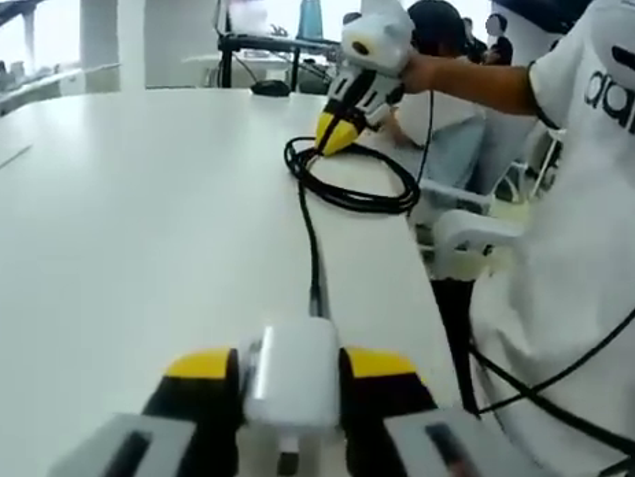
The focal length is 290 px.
**Not the pixel distance, the real one: how far is the table located at (87, 244) from pixel (354, 368)?
1) 334 mm
2) 211 mm**
2

**Not the pixel distance, the real one: how far is the white charger adapter located at (290, 374) from pixel (70, 162)?
1) 393 mm
2) 672 mm
3) 1969 mm
4) 1150 mm**
1

**Not the pixel distance, the real one: how far is pixel (312, 276) from pixel (254, 239)?
1) 115 mm
2) 29 mm
3) 58 mm**
3

**Not the pixel distance, the real one: how far is pixel (206, 7) from pixel (450, 239)?
1) 1245 mm
2) 10336 mm
3) 2521 mm
4) 5104 mm**
4

**Is the separation between pixel (354, 368) and the camera under 200 mm?
1) No
2) Yes**
2

**Given 300 mm, is pixel (450, 239) nearer the camera than that?
1) No
2) Yes**
1

**Is the distance from the camera to the white charger adapter located at (290, 374) smaller than the distance from the camera to pixel (312, 276)?
1) Yes
2) No**
1

**I want the one farther from the camera, pixel (221, 177) or the table located at (87, 244).
1) pixel (221, 177)
2) the table located at (87, 244)**
1

